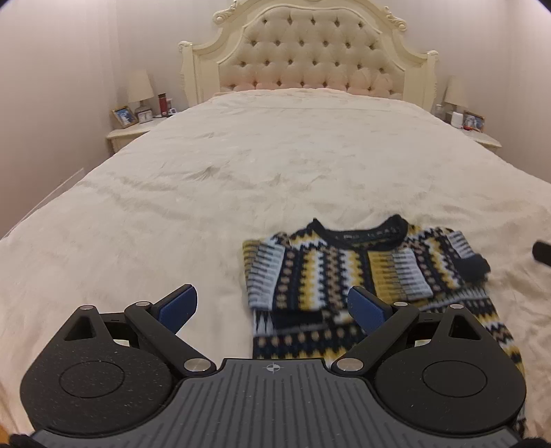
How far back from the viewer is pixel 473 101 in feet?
4.149

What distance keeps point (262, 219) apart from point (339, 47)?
1.332 metres

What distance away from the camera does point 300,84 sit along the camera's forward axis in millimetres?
1378

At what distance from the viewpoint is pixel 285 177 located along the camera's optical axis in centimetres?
51.7

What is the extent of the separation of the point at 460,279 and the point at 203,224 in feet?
1.243

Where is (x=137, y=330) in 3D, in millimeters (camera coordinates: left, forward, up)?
(48, 75, -36)

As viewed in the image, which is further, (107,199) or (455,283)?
(107,199)

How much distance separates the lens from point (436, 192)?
458mm

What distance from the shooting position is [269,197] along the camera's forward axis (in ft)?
1.485

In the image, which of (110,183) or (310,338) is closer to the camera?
(310,338)

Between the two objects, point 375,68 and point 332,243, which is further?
point 375,68

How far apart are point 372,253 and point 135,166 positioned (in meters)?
0.615

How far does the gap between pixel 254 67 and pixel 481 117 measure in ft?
5.275

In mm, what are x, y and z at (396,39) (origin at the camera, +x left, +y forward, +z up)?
(-694, 1084, 1072)

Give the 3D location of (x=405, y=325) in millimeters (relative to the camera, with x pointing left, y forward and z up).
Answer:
(-46, 78, -35)

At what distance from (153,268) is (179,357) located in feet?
0.940

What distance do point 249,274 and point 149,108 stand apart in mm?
1841

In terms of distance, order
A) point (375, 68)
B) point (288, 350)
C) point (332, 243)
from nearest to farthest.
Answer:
1. point (288, 350)
2. point (332, 243)
3. point (375, 68)

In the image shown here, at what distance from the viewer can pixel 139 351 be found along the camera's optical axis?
0.061 m

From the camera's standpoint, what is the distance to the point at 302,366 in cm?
6.0

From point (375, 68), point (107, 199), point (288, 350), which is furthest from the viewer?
point (375, 68)

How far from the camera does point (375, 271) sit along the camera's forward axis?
0.290m

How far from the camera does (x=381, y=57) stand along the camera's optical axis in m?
1.163
